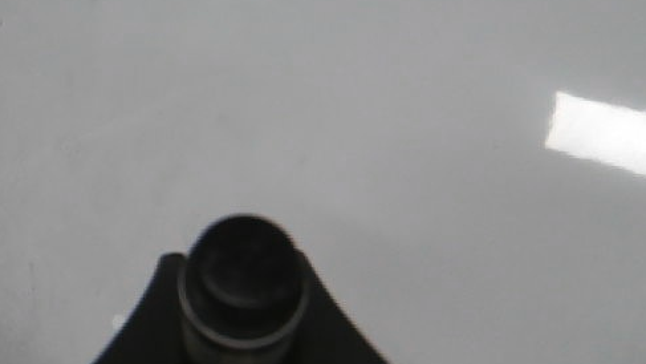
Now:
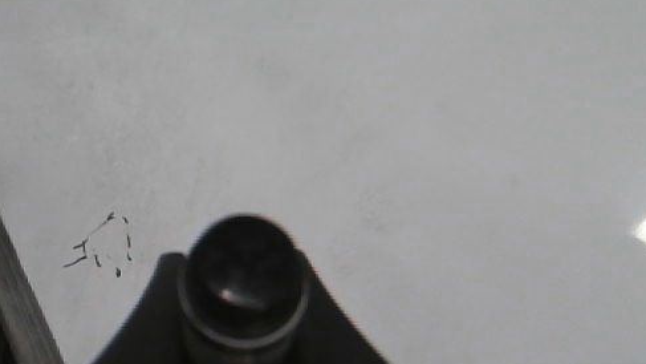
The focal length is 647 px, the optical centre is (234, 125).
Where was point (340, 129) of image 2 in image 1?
[145, 178]
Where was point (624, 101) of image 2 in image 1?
[363, 52]
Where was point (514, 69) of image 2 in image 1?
[269, 62]
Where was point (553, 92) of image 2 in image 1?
[306, 68]
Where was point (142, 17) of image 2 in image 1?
out of view
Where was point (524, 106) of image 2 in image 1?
[288, 91]
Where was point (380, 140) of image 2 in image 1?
[182, 173]
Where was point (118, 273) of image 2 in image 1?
out of view
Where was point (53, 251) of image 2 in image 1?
out of view
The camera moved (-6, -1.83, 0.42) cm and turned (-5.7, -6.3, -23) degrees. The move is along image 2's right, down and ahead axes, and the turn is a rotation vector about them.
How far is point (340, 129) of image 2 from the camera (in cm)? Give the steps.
Match in image 1: (145, 178)
Lens distortion: small
With the camera's turn undone = (145, 178) rotated by (5.7, 6.3, 23) degrees = (214, 90)
Shift in x = 214 - 340 = -126 px
Pixels from centre = 214 - 234 = -20 px
Depth = (focal length * move right - pixels from centre * move ahead) / shift = (647 * (-6) - (-20) * 0.42) / (-126) = (-3882 - (-8.4)) / (-126) = -3873.6 / (-126) = 30.7 cm
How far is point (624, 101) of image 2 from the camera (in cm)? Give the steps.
Match in image 1: (363, 52)
Lens distortion: small
With the camera's turn undone = (363, 52) rotated by (5.7, 6.3, 23) degrees = (472, 58)
Shift in x = 472 - 624 = -152 px
Pixels from centre = 472 - 234 = 238 px
Depth = (focal length * move right - pixels from centre * move ahead) / shift = (647 * (-6) - 238 * 0.42) / (-152) = (-3882 - 99.96) / (-152) = -3981.96 / (-152) = 26.2 cm
